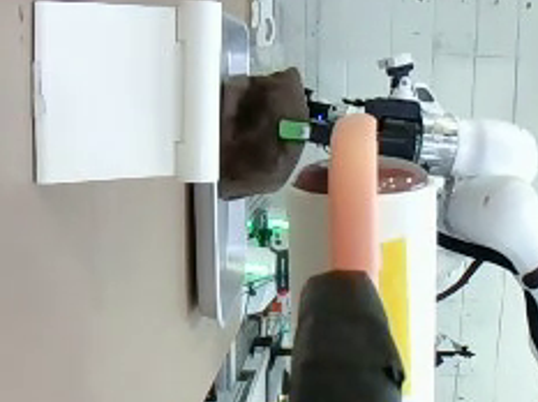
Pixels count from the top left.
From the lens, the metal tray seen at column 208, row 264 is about nine hundred twelve millimetres away.
